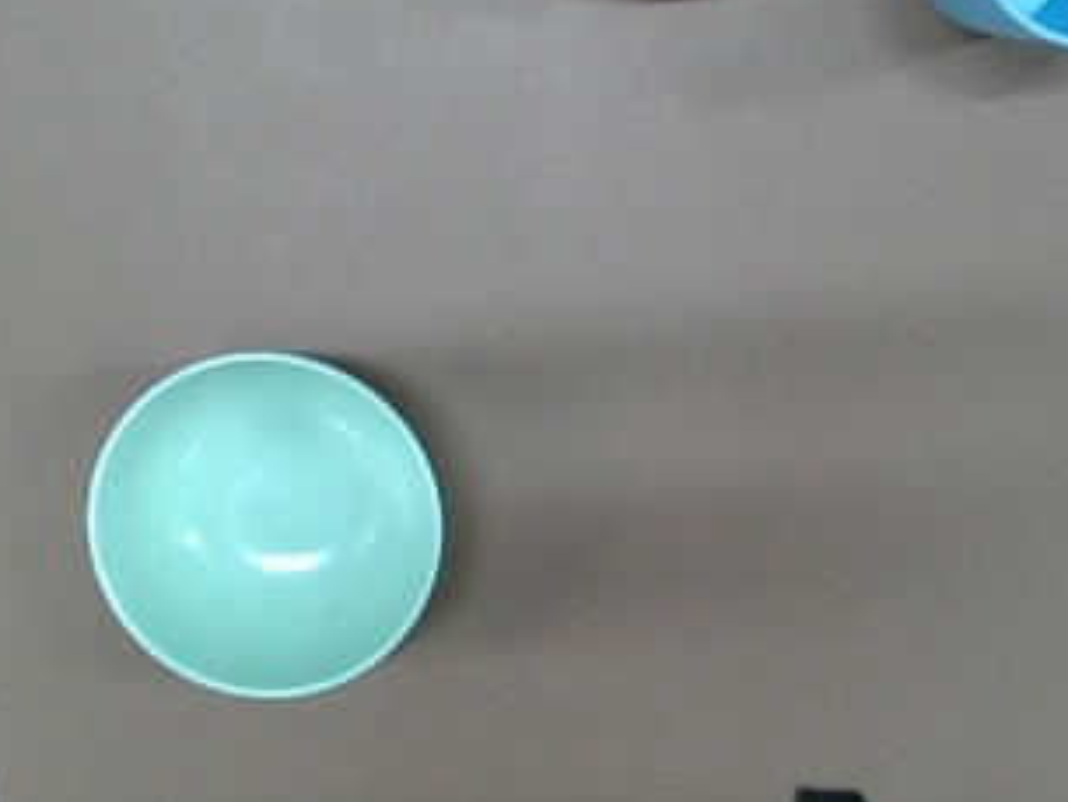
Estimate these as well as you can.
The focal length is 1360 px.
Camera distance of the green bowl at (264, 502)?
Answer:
Around 56.4 centimetres.
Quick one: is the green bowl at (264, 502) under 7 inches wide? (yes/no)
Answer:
yes
